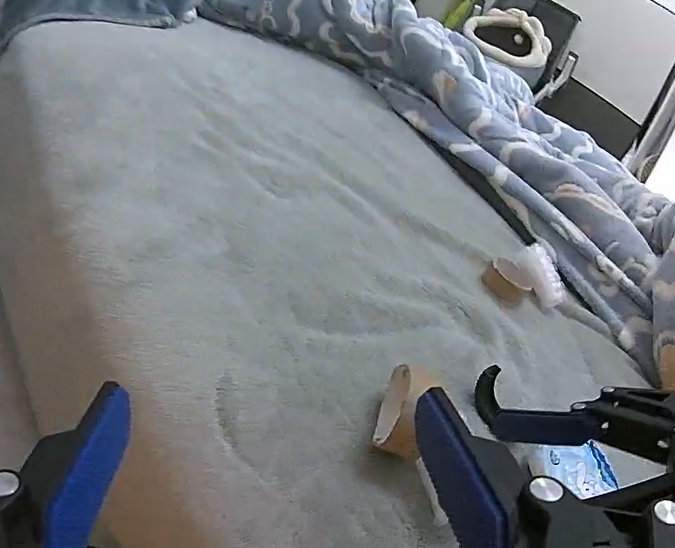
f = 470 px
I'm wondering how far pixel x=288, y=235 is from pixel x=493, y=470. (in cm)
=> about 30.8 cm
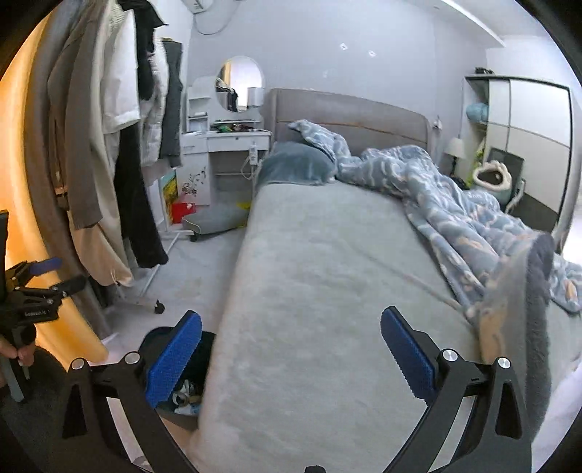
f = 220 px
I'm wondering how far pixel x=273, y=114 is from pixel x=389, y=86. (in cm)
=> about 118.6 cm
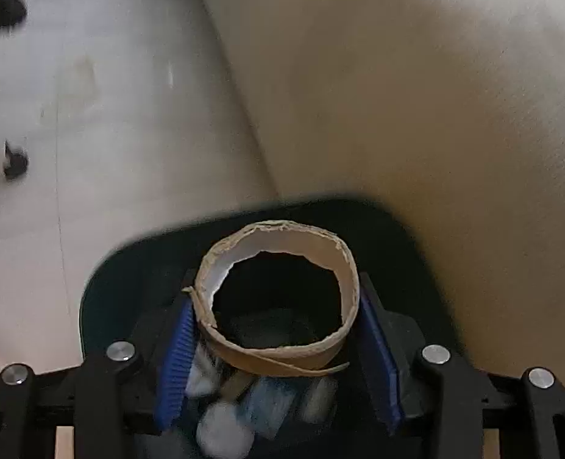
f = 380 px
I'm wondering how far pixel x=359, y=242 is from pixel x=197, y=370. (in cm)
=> about 25.5 cm
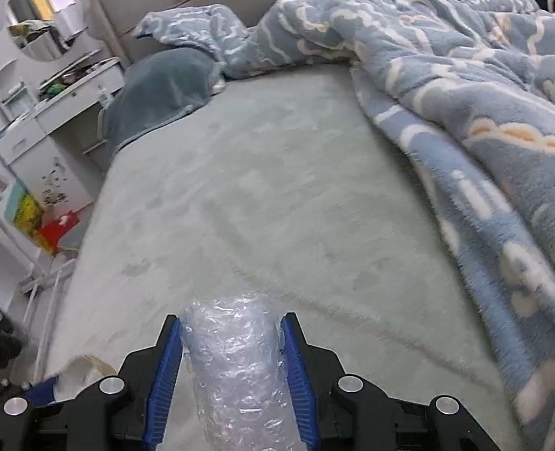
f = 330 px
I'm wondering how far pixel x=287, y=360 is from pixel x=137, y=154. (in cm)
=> about 73.6 cm
